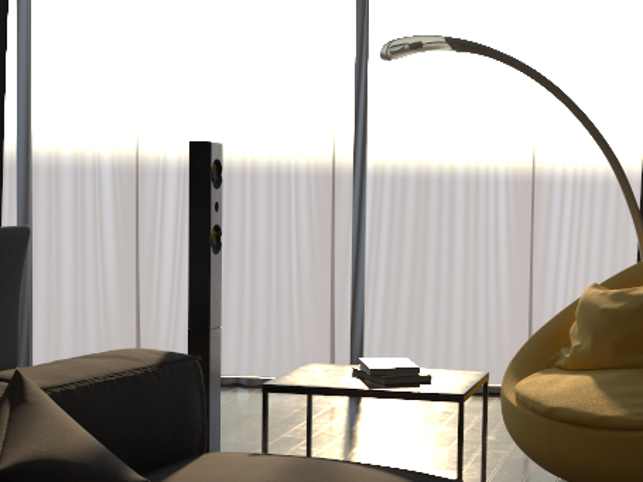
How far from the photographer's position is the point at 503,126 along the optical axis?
6.71 meters

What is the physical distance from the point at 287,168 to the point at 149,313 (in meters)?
1.13

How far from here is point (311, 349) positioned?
22.8ft

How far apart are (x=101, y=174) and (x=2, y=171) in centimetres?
52

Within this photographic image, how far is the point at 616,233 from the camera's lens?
6.62 metres

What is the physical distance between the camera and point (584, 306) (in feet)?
16.4

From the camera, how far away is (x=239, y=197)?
703 cm

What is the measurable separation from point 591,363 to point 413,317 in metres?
2.13

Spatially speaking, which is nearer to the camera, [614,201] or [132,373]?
[132,373]

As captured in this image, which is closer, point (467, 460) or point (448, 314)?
point (467, 460)

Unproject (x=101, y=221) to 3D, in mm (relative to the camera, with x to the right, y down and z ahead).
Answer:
(-1199, -106, 7110)

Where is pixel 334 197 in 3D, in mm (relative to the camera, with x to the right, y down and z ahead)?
(75, -239, 6886)

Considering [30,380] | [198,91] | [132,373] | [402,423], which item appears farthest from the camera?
[198,91]

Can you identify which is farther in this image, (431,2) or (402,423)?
(431,2)

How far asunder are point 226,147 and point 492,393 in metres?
2.00

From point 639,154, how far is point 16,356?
3459 mm

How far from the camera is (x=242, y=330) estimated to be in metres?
7.06

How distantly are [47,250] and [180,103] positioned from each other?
1.12m

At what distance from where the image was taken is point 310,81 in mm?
6871

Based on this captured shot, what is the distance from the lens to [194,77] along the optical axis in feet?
23.1

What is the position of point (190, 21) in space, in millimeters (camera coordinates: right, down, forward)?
(-701, -1193, 6993)

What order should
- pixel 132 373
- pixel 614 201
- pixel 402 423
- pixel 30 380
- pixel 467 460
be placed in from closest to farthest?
pixel 30 380, pixel 132 373, pixel 467 460, pixel 402 423, pixel 614 201

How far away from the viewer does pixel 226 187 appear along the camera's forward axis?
7002mm
